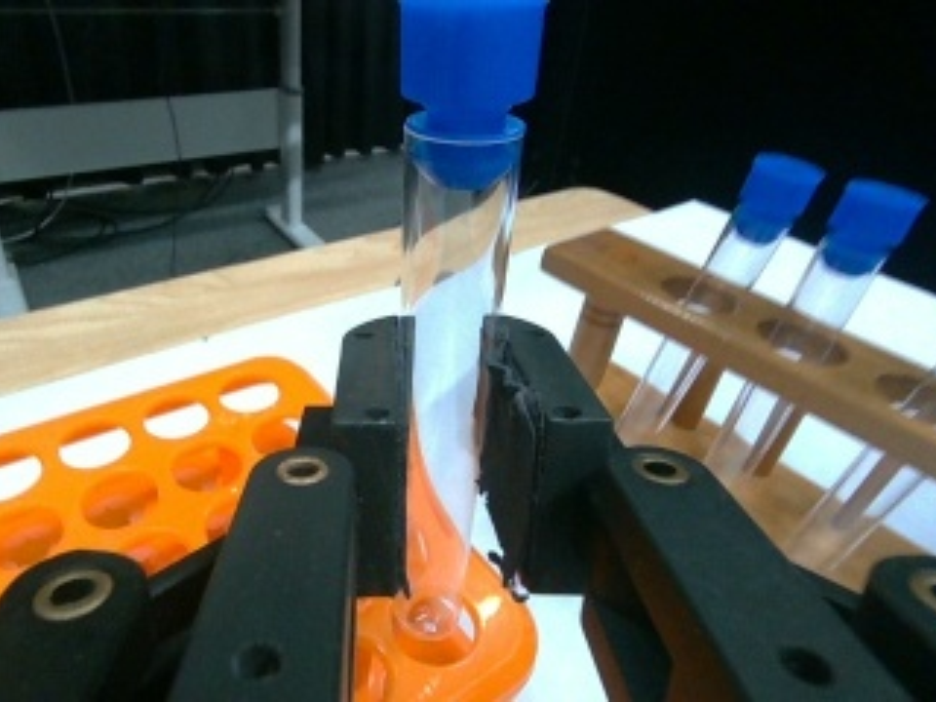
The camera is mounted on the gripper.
The actual length of the blue cap at pixel (x=876, y=212) is close to 2 cm.
Measured from the camera, the test tube at pixel (x=782, y=182) is 16 cm away.
The estimated distance from the test tube at pixel (x=782, y=182) to the blue cap at pixel (x=876, y=212) is 2 cm.
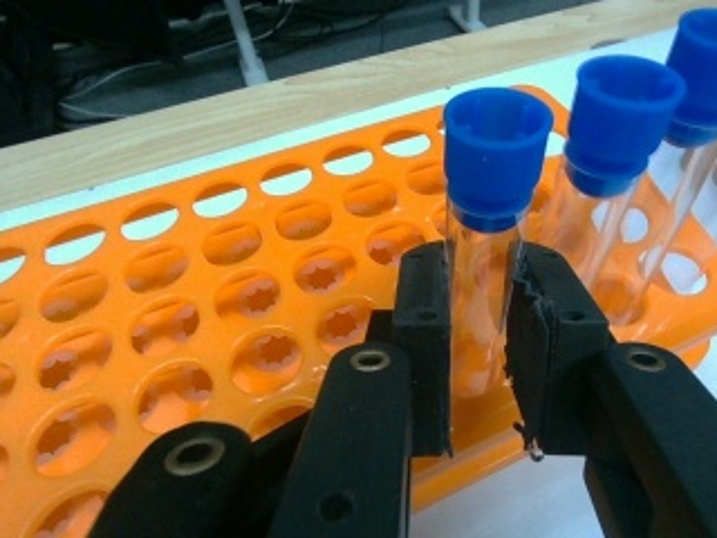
Measured from the camera, the blue cap at pixel (x=500, y=117) is 7 cm away.
